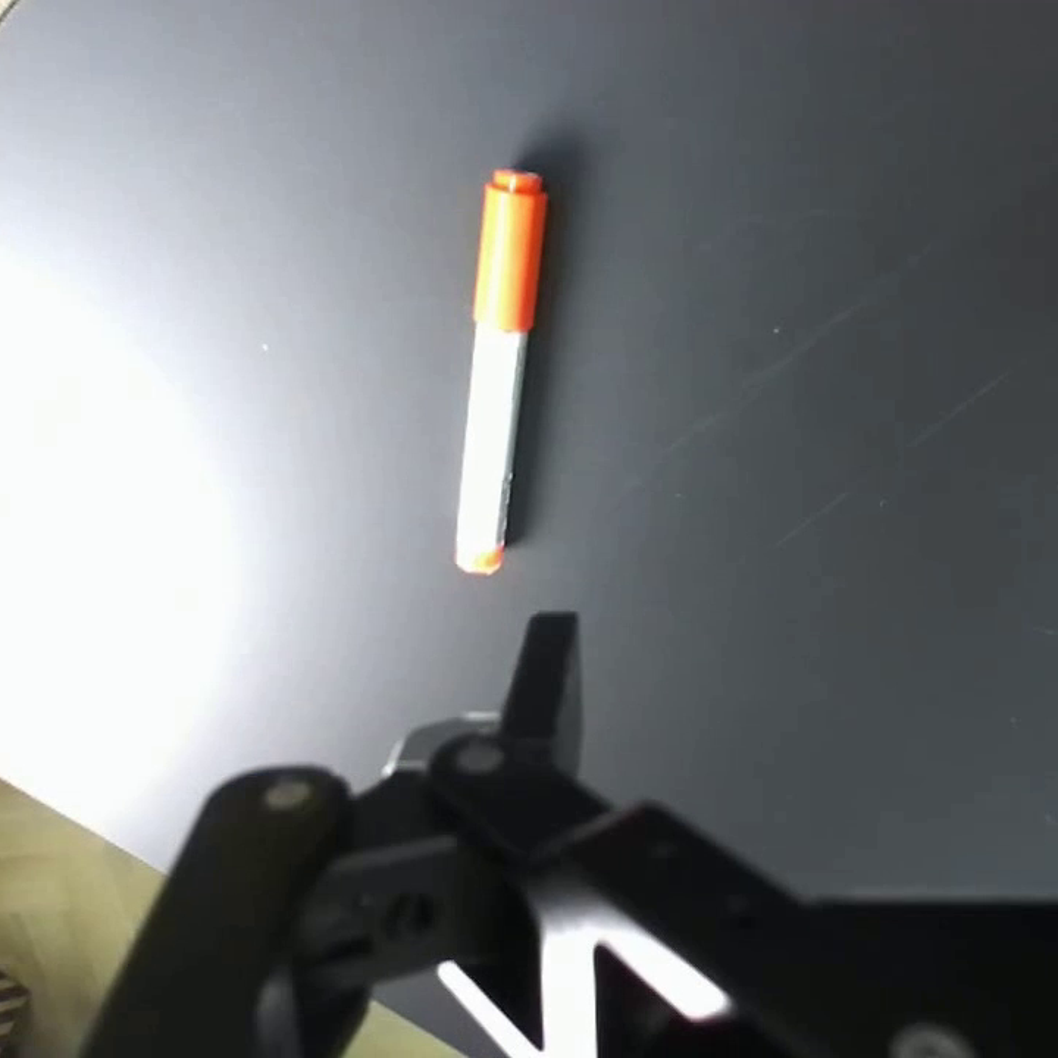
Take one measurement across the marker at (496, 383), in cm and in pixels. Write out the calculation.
Physical span ≈ 14.3 cm
Endpoints: (478, 574), (518, 170)
Apparent span = √((518 − 478)² + (574 − 170)²) = 406 px
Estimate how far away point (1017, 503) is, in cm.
42.2
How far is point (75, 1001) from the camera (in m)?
1.522
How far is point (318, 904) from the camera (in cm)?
9.7
